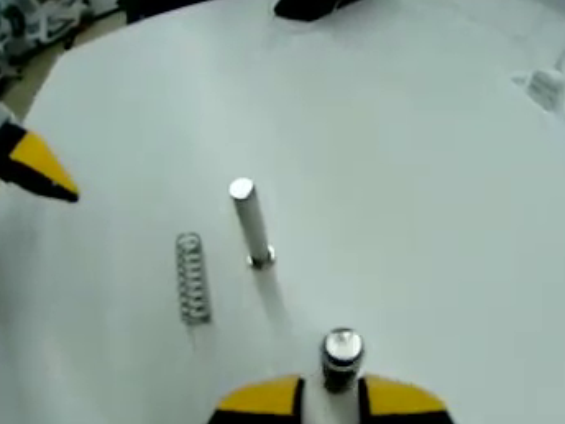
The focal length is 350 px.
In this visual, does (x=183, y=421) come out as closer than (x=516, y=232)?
Yes

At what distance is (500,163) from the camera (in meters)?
0.23

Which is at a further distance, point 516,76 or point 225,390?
point 516,76

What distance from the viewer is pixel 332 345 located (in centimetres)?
10.5

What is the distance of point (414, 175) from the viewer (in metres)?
0.23

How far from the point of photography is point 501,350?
14.3cm

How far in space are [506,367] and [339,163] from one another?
0.17 m

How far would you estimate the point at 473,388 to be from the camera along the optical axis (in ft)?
0.44

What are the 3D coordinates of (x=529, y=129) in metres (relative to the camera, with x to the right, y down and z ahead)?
(0.227, -0.080, 0.256)

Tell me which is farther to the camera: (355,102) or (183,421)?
(355,102)

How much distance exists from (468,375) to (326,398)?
0.07 meters

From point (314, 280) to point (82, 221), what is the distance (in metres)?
0.18

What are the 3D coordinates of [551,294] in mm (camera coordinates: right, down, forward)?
(158, 50, 157)

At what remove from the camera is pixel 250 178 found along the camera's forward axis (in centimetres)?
24.0

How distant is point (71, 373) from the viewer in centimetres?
15.7

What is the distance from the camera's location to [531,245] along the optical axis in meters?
0.18

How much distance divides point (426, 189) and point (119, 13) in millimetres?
4747

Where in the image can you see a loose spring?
(191, 278)
